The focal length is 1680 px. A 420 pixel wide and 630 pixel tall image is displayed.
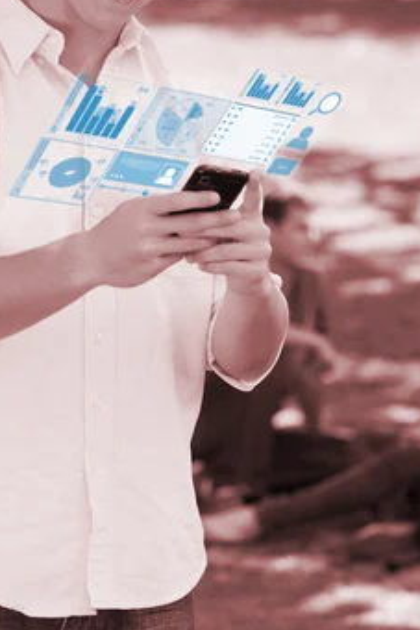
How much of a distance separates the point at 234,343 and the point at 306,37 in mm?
17482

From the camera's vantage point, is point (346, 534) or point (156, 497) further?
point (346, 534)

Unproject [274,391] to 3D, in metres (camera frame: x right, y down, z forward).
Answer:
(0.22, 0.26, 5.64)

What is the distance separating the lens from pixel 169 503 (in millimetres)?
2191

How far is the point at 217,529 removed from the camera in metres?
5.32

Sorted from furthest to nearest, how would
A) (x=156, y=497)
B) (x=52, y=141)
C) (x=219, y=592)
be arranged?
(x=219, y=592) → (x=156, y=497) → (x=52, y=141)

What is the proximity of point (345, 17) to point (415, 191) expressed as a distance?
1043 cm

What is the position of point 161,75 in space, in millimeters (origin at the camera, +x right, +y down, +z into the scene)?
(-63, -314, 2197)

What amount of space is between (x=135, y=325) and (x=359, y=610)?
2899 millimetres

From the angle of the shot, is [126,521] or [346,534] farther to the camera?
[346,534]

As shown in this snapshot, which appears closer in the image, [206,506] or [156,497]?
[156,497]

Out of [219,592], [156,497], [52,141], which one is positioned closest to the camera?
[52,141]

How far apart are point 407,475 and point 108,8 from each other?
343cm

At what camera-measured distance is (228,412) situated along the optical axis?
565 cm

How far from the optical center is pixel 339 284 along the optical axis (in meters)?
9.02

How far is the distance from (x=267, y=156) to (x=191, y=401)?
435 mm

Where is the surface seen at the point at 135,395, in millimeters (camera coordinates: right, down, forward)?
(-93, 101, 2134)

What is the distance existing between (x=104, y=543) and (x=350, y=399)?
4977 millimetres

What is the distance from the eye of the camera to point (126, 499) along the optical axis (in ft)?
7.04

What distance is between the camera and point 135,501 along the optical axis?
215 centimetres

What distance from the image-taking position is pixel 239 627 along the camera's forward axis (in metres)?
4.71

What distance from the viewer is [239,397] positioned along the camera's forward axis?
569 cm

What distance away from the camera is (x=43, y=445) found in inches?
82.6
